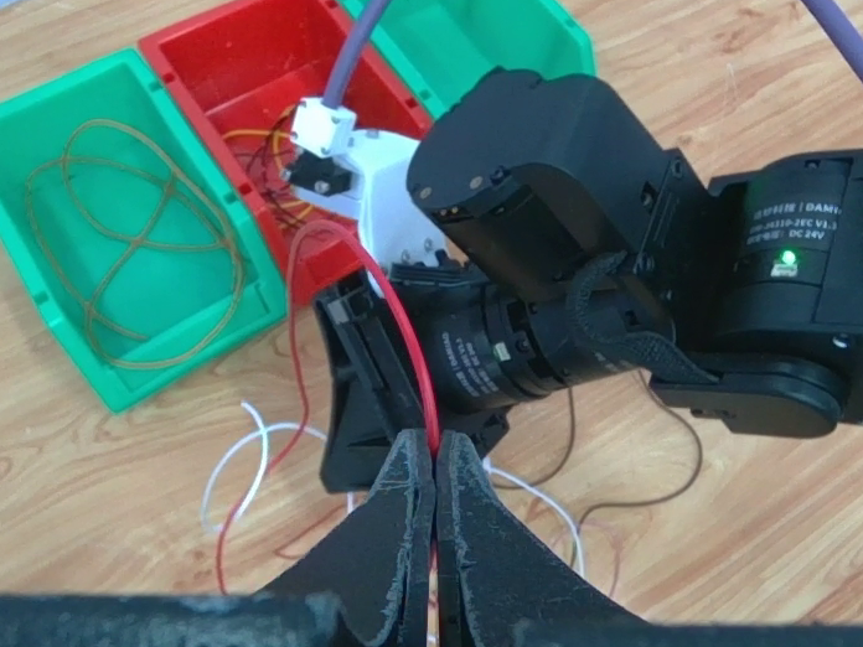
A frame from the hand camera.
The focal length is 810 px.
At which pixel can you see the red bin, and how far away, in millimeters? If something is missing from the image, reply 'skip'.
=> 228,17, 493 mm
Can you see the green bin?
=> yes
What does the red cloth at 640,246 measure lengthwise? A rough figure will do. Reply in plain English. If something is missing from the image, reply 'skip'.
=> skip
